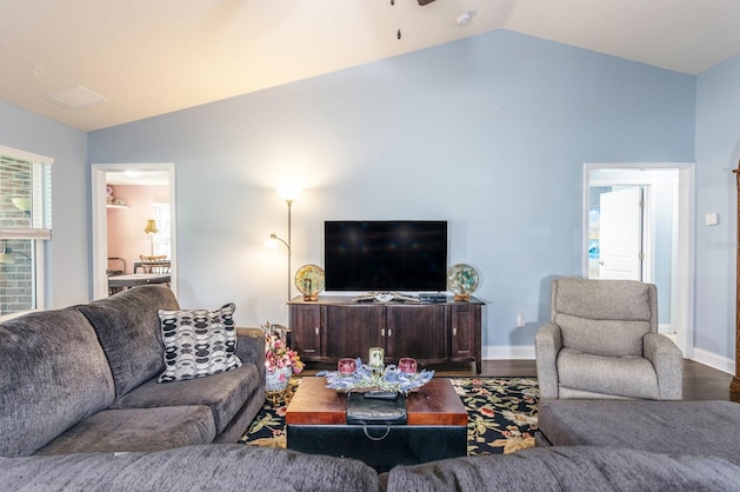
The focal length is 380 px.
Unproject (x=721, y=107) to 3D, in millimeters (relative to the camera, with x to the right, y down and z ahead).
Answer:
(3395, -1334, 3660)

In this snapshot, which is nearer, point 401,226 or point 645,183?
point 401,226

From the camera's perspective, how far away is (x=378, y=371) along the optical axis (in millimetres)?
2100

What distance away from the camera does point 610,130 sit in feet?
13.0

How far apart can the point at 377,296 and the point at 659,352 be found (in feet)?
7.19

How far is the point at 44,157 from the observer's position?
11.5 feet

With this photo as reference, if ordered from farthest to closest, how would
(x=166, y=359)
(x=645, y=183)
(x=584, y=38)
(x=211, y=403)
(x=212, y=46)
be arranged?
(x=645, y=183) > (x=584, y=38) > (x=212, y=46) > (x=166, y=359) > (x=211, y=403)

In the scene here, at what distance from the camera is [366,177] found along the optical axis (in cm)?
401

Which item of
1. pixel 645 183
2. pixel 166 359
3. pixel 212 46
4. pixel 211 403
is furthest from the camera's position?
pixel 645 183

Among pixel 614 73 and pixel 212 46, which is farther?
pixel 614 73

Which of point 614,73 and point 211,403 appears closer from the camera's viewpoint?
point 211,403

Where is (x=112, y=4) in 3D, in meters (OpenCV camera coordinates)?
(-1.57, -1.47, 2.33)

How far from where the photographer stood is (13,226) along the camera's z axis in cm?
326

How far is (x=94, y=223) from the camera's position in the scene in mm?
4096

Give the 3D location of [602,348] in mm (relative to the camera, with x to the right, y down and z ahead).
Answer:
(1703, 752, 2783)

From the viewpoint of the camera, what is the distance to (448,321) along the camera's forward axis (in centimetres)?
355

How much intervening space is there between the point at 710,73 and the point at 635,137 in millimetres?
867

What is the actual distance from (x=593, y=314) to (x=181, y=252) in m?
3.93

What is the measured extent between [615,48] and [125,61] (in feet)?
14.6

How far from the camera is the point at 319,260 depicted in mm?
4050

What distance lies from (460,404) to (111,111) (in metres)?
4.04

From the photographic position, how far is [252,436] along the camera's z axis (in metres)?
2.31

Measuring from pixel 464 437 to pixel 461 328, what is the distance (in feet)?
5.94
